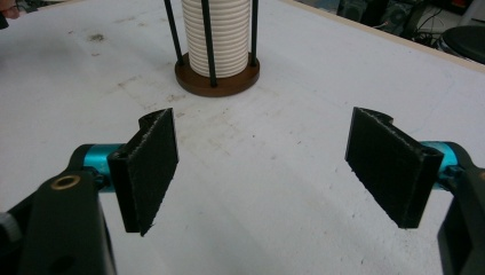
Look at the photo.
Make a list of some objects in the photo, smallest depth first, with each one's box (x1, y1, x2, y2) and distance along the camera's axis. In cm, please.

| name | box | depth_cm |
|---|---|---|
| white ribbed lamp | [165, 0, 260, 96] | 27.6 |
| black round stool | [437, 25, 485, 64] | 83.5 |
| black speaker | [380, 0, 414, 36] | 137.0 |

